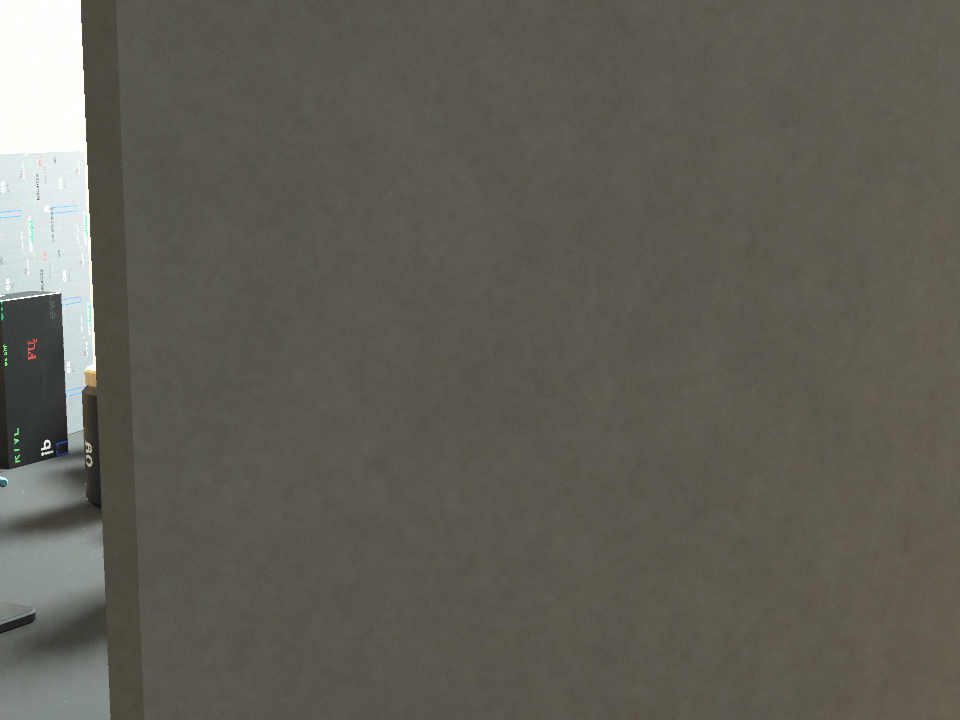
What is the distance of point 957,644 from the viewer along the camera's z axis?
1272 mm

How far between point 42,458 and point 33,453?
0.014m

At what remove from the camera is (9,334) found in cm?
160.8

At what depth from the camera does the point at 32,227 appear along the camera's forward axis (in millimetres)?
1722

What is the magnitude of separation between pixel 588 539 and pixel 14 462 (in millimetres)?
901

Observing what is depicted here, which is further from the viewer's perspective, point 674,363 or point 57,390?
point 57,390

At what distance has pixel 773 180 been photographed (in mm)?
996

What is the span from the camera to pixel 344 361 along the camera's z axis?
71.9 cm

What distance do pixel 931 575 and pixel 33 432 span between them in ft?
2.857

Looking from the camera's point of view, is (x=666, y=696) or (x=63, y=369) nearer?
(x=666, y=696)

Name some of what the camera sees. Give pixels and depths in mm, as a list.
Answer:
- box [32,379]: 1639 mm

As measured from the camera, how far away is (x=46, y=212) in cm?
174.3

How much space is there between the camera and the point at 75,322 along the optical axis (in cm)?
179.9

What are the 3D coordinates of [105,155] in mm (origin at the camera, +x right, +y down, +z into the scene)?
(-137, -75, 623)

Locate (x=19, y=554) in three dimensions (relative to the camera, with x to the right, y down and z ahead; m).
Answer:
(-0.352, 0.149, 1.298)

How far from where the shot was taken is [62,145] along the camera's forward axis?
2.102 meters

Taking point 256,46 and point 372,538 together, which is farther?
point 372,538

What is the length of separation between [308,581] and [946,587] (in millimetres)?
680
